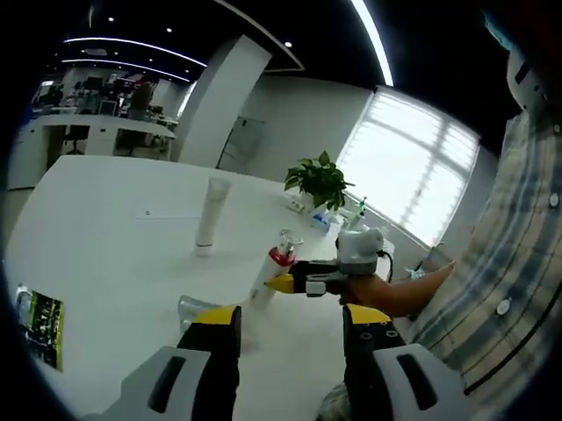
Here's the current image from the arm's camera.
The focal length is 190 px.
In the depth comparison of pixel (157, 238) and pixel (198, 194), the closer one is pixel (157, 238).
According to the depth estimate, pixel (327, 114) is 243.1 cm from the camera.
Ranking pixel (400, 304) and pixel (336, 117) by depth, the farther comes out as pixel (336, 117).
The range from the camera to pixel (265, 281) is 31.3 cm.
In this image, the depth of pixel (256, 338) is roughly 26.8 cm.
